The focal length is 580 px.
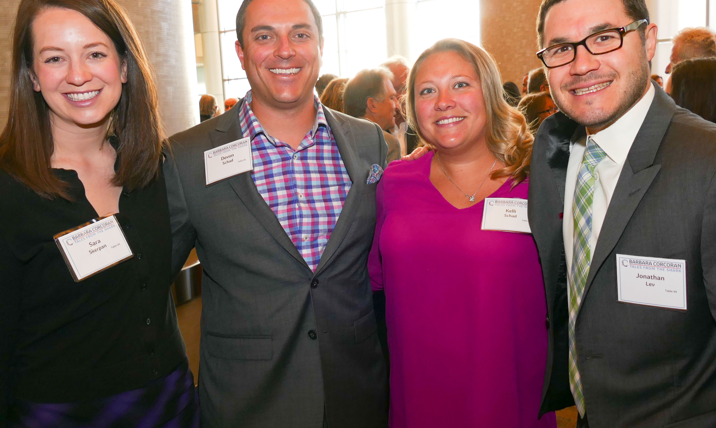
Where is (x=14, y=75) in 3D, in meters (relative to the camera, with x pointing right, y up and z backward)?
(-0.84, 0.34, -1.46)

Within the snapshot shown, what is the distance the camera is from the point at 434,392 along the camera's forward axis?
6.02 ft

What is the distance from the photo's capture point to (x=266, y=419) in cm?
163

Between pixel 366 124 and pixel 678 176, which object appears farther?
pixel 366 124

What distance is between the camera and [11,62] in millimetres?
1851

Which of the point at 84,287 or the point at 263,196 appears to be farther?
the point at 263,196

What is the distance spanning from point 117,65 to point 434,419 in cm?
139

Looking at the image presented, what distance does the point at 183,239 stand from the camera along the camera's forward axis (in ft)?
5.64

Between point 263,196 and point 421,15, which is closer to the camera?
point 263,196

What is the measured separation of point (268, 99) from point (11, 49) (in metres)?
1.00

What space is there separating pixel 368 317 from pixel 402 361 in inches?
8.8

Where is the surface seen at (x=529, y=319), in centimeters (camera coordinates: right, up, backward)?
(54, -33, -180)

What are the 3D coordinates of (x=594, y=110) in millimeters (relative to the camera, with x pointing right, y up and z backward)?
(566, 247, -1392)

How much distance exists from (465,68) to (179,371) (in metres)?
1.31

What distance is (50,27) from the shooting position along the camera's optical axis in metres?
1.43

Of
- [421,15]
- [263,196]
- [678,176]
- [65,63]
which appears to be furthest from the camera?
[421,15]

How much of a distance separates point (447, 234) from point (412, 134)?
139cm

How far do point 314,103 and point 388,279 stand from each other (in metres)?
0.63

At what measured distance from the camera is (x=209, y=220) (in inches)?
66.2

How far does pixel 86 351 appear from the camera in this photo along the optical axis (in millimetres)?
1396

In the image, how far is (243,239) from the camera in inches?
64.8

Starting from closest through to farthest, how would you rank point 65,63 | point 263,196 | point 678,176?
point 678,176 → point 65,63 → point 263,196

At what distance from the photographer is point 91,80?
146 centimetres
